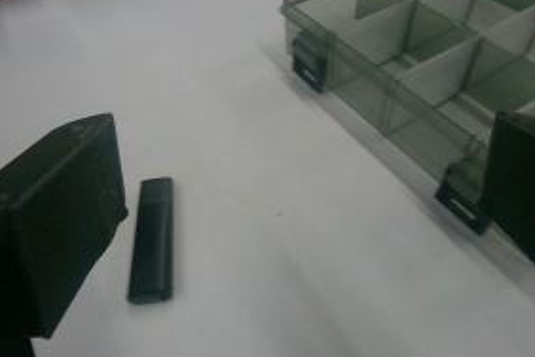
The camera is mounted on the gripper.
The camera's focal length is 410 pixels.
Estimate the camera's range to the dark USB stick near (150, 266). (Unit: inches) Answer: 6.9 in
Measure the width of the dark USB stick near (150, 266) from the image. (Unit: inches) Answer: 0.6 in
